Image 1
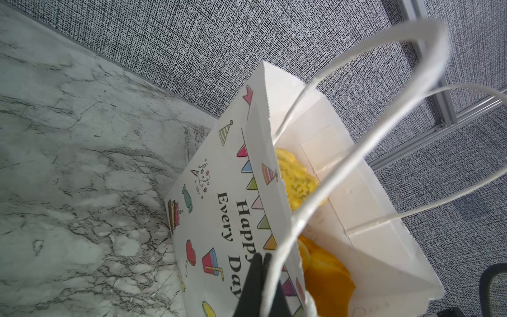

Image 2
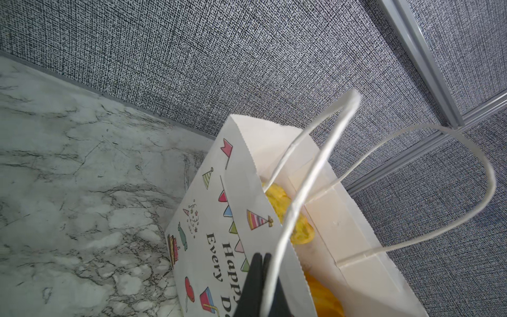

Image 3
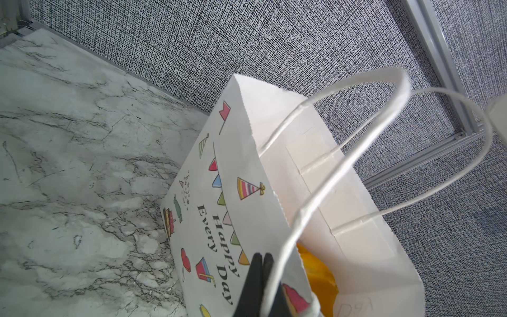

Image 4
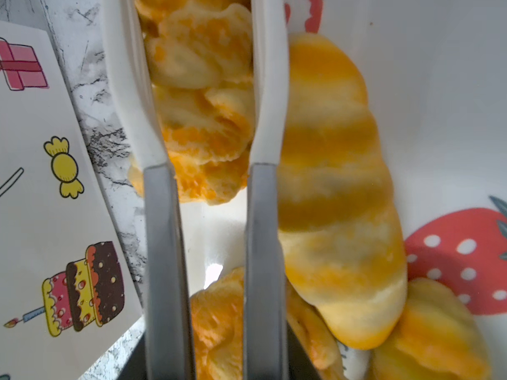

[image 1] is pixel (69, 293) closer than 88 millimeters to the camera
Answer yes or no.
no
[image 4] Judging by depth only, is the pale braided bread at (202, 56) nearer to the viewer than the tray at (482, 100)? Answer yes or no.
yes
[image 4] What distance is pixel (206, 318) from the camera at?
142 millimeters
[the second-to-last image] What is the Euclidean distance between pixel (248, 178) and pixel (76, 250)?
262 millimeters
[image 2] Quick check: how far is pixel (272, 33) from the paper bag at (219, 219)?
385 millimeters
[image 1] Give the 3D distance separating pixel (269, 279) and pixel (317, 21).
486 millimeters
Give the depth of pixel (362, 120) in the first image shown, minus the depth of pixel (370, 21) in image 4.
512 millimeters
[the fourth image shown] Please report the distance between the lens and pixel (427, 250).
141 millimeters
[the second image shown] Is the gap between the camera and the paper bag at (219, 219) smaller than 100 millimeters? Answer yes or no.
no
